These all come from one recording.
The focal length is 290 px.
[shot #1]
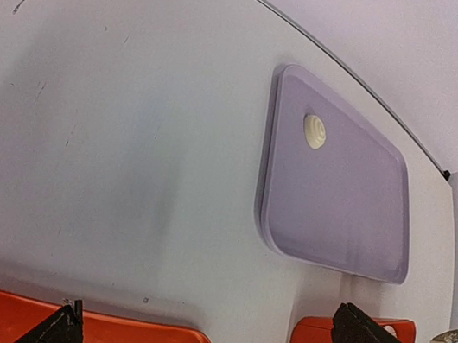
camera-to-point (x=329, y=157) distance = 33.9 centimeters
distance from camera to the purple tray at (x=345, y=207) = 33.6 centimeters
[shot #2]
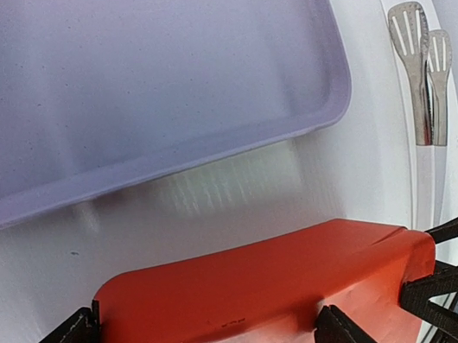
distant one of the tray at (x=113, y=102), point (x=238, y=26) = point (x=238, y=26)
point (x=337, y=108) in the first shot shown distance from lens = 37.6 centimeters
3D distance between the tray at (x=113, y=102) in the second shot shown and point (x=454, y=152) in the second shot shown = 49.1 centimeters
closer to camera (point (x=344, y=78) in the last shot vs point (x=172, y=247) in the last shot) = point (x=172, y=247) in the last shot
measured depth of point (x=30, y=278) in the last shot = 9.7 centimeters
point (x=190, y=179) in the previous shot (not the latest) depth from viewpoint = 23.1 centimeters
